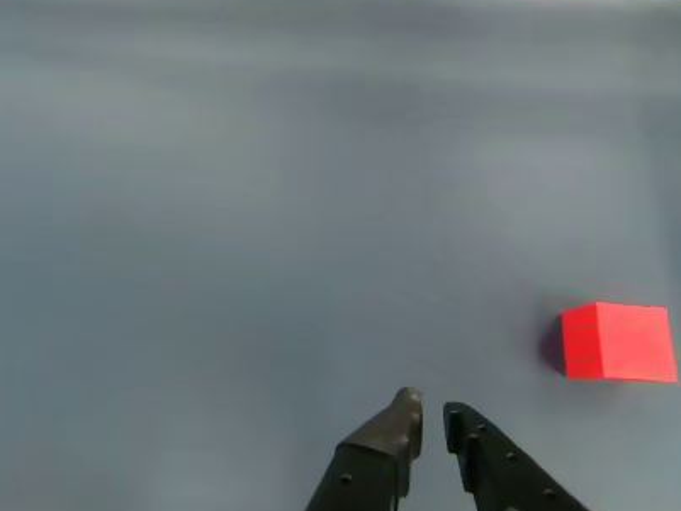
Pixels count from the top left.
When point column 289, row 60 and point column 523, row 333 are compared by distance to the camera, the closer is point column 523, row 333.
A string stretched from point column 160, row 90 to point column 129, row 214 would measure seven centimetres.
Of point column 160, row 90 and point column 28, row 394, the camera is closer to point column 28, row 394.
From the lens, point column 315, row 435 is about twenty-one centimetres away.
